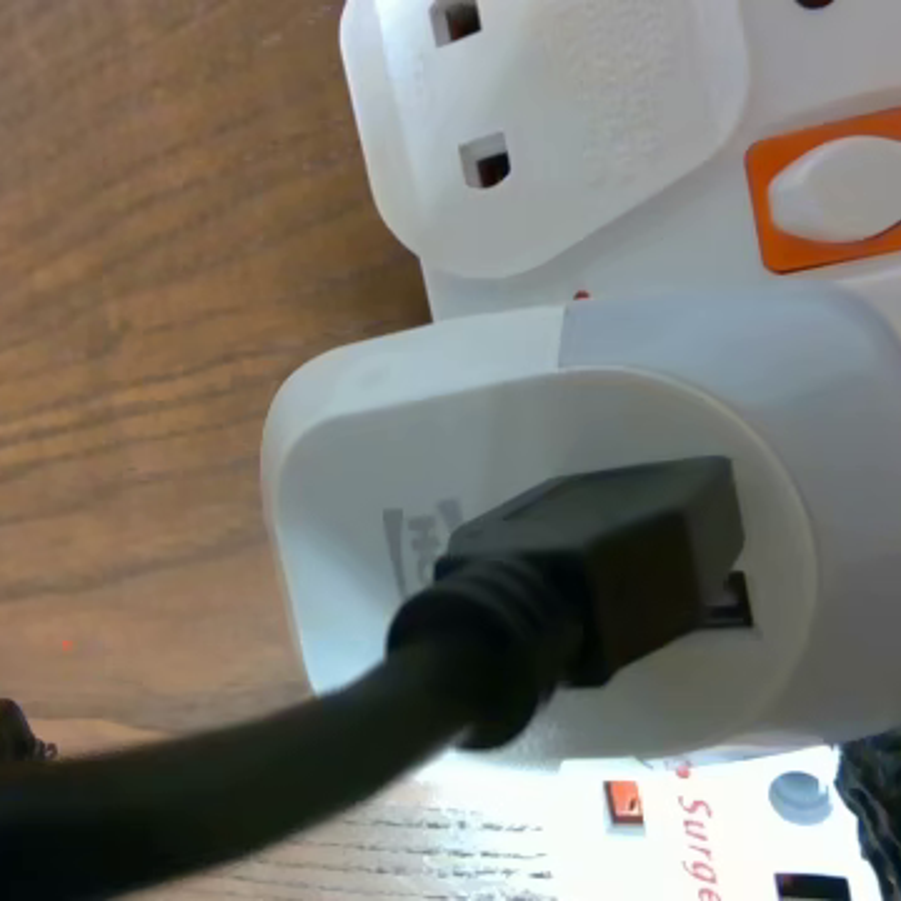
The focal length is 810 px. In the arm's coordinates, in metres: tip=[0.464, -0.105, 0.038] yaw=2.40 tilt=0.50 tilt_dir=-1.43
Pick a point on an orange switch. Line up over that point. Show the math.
Orange switch: at (869, 136)
Going straight down, the gripper lands at: (527, 616)
Error right in the image ≈ 0.046 m
Error up in the image ≈ 0.070 m
Image right, in the arm's axes = (cos(yaw), sin(yaw)) = (cos(2.40), sin(2.40)) = (-0.737, 0.675)
Image up, in the arm's axes = (-sin(yaw), cos(yaw)) = (-0.675, -0.737)
Move = error right · image right + error up · image up = 0.046 · (-0.737, 0.675) + 0.070 · (-0.675, -0.737) = (-0.081, -0.021) m
Goal = tip + move = (0.464, -0.105) + (-0.081, -0.021) = (0.383, -0.126) m
Length of the move = √((-0.081)² + (-0.021)²) = 0.084 m
Already lined up (within 0.02 m)? 0.084 ≥ 0.02, so no
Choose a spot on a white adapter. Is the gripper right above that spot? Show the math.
White adapter: at (464, 409)
Going straight down, the gripper lands at: (527, 616)
Error right in the image ≈ 0.010 m (measured in the arm's xy plane; from this camera angle, the point appears left of the landing spot)
Error up in the image ≈ 0.041 m
Image right, in the arm's axes = (cos(yaw), sin(yaw)) = (cos(2.40), sin(2.40)) = (-0.737, 0.675)
Image up, in the arm's axes = (-sin(yaw), cos(yaw)) = (-0.675, -0.737)
Move = error right · image right + error up · image up = 0.010 · (-0.737, 0.675) + 0.041 · (-0.675, -0.737) = (-0.035, -0.023) m
Goal = tip + move = (0.464, -0.105) + (-0.035, -0.023) = (0.429, -0.128) m
Length of the move = √((-0.035)² + (-0.023)²) = 0.042 m
Lined up (within 0.02 m)? 0.042 ≥ 0.02, so no
